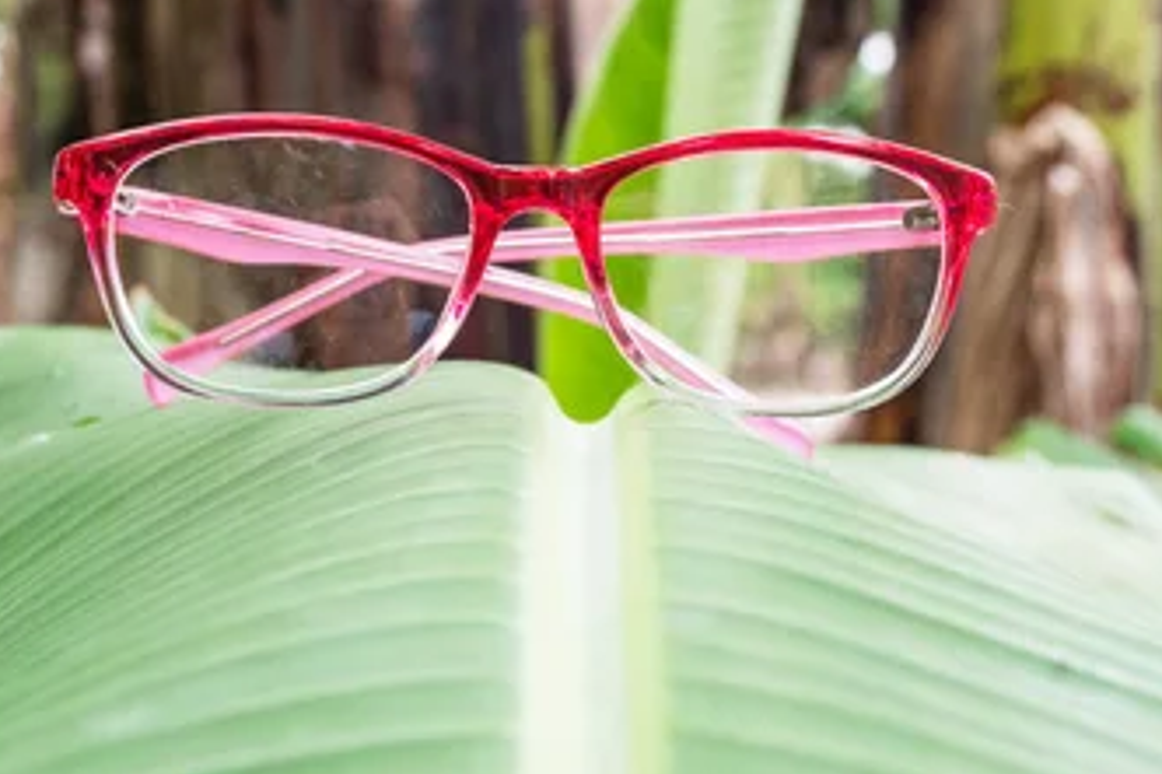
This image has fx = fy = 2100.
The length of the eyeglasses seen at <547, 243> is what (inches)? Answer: 5.2 in.
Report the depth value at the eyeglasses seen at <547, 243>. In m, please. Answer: 0.336 m.
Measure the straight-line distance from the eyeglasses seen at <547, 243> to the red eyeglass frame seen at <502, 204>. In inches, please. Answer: 1.3 in.
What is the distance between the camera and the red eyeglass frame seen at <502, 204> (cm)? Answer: 30.4 cm.
